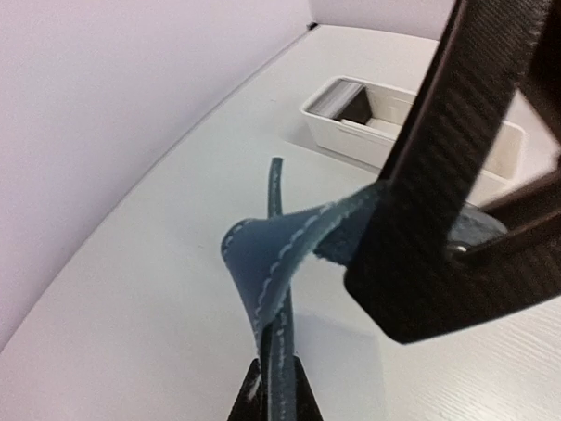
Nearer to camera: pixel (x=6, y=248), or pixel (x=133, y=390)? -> pixel (x=133, y=390)
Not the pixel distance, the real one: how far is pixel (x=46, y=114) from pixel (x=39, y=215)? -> 15.3 cm
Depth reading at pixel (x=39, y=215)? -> 38.5 cm
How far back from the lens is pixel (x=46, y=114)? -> 34.5 cm
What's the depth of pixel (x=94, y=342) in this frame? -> 33.0 cm
